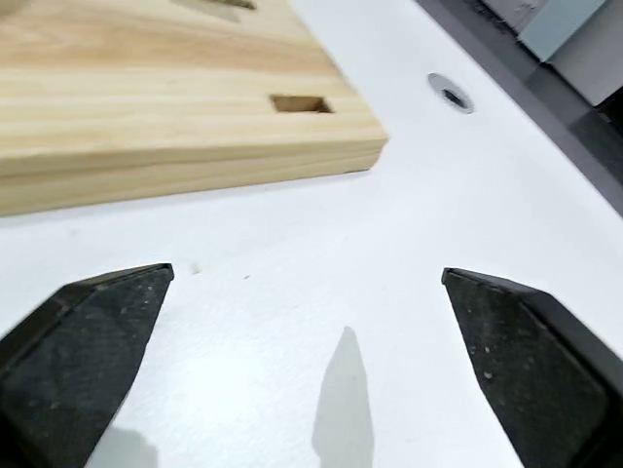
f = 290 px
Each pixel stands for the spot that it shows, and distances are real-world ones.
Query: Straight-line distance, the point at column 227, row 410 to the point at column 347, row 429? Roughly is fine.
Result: Roughly 4 cm.
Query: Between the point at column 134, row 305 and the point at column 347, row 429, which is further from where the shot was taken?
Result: The point at column 347, row 429.
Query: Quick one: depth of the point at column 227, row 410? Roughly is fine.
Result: Roughly 10 cm.
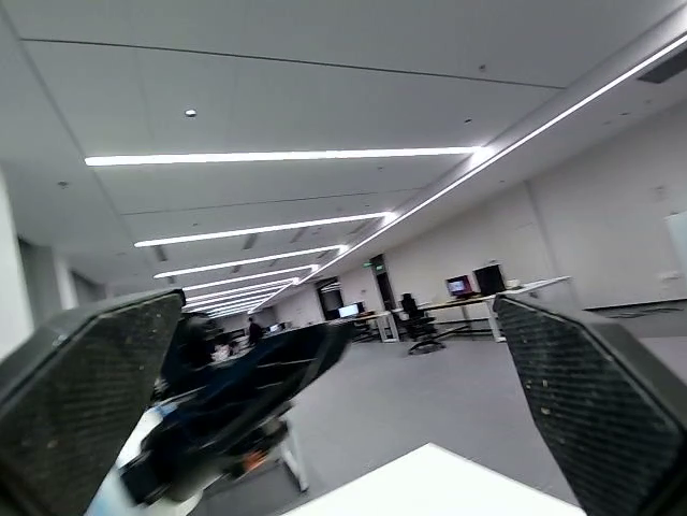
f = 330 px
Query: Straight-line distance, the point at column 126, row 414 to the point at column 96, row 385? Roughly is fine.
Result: Roughly 1 cm.
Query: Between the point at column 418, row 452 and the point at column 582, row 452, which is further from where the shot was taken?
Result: The point at column 418, row 452.
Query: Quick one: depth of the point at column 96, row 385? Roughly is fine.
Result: Roughly 7 cm.
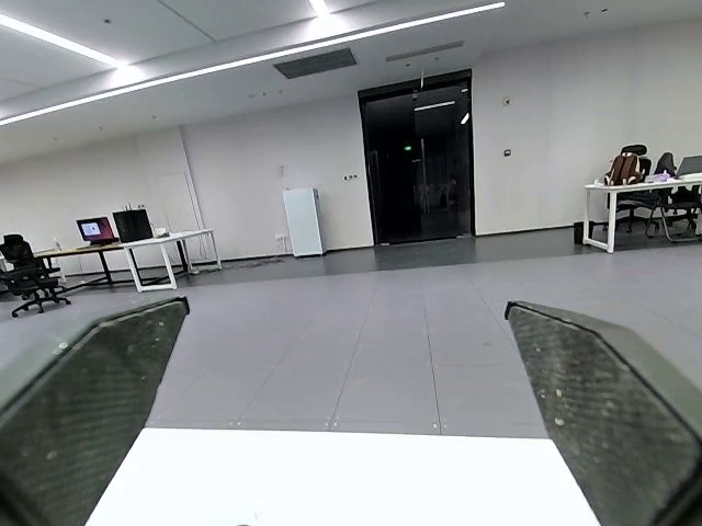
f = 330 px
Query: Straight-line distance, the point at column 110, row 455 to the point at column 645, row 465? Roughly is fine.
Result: Roughly 10 cm.
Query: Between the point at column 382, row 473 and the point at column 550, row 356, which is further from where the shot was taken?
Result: The point at column 382, row 473.
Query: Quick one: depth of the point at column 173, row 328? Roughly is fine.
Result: Roughly 9 cm.
